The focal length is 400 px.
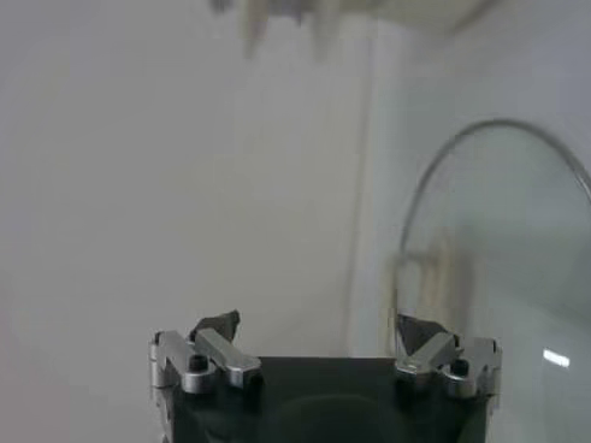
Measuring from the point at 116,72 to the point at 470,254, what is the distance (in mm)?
580

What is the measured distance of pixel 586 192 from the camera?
0.221 meters

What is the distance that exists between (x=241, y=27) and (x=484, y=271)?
53.4 centimetres

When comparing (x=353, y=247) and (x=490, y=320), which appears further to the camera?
(x=353, y=247)

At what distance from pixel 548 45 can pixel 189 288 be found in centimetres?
56.0

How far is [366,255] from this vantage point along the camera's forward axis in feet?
1.912

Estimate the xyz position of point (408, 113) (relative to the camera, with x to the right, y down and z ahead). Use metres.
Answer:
(0.135, -0.128, 0.473)

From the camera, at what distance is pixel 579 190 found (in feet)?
0.749

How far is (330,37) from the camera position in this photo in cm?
65.5

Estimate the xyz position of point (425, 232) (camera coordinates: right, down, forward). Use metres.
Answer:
(0.138, 0.012, 0.420)

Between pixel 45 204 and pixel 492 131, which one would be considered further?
pixel 45 204

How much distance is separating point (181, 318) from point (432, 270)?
420mm

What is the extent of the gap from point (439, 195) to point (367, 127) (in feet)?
0.785

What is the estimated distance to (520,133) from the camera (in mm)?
281

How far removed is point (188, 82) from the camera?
0.638 m

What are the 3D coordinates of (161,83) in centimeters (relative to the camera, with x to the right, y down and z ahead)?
(-21.2, -21.8, 63.4)

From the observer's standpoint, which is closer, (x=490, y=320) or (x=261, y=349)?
(x=490, y=320)

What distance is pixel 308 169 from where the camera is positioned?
66.0 cm

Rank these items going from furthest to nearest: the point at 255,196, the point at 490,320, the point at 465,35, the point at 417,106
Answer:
the point at 255,196 → the point at 417,106 → the point at 465,35 → the point at 490,320

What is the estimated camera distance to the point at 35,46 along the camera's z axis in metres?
0.615

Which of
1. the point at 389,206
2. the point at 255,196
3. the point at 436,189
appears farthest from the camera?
the point at 255,196

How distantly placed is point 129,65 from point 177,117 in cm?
10.8

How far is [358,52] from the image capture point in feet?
2.147
